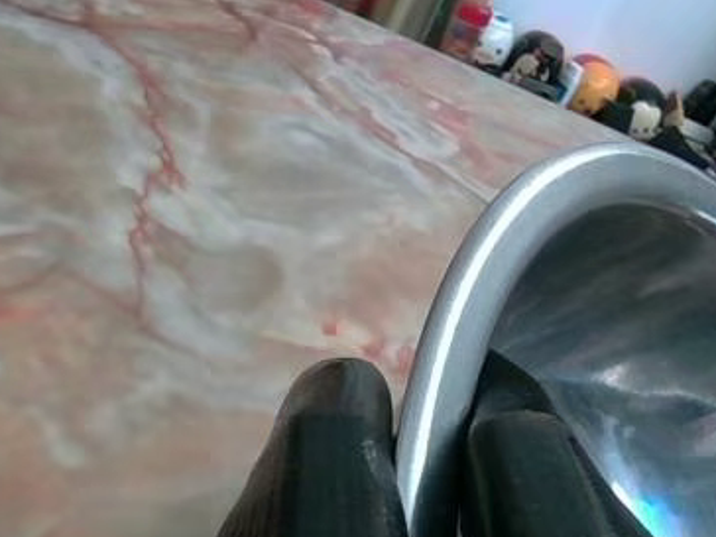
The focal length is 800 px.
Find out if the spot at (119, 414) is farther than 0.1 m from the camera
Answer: yes
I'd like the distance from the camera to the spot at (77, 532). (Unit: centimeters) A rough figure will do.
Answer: 24
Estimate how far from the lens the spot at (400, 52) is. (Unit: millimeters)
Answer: 828
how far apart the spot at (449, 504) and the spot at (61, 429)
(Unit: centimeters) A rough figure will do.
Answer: 22
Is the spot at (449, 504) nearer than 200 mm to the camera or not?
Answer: yes
